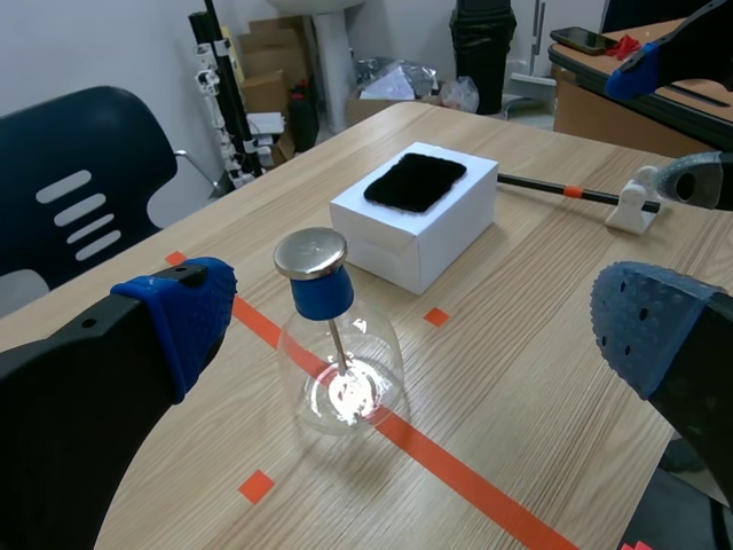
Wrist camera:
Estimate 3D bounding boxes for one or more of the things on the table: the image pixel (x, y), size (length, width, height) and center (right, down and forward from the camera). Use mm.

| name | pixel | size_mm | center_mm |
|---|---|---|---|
| clear glass jar | [340, 363] | [79, 69, 154] | [-21, 55, 314] |

